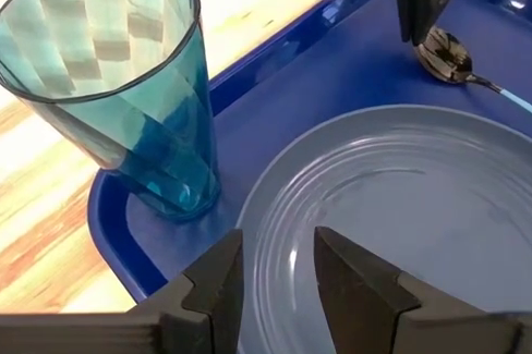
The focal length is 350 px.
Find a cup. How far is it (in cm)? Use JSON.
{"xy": [95, 52], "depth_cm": 19.4}
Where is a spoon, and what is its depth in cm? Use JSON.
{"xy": [442, 52], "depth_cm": 31.3}
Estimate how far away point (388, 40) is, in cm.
35.1
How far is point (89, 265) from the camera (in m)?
0.271
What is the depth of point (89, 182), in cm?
30.4
